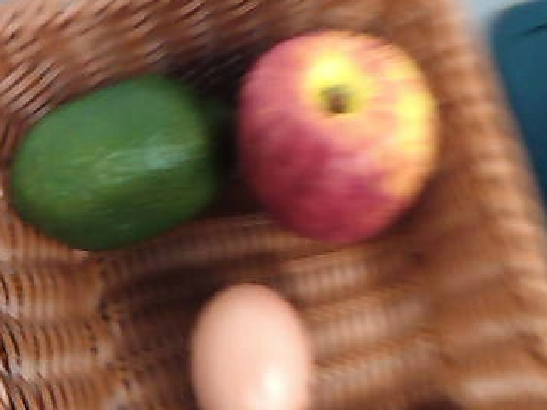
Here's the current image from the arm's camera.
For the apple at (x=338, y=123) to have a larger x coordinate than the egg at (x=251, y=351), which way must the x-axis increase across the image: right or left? Right.
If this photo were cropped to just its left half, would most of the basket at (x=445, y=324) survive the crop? No.
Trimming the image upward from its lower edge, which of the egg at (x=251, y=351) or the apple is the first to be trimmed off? The egg.
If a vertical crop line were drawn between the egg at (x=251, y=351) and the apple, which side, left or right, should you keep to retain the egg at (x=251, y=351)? Left.
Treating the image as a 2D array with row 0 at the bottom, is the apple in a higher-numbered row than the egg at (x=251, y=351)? Yes.
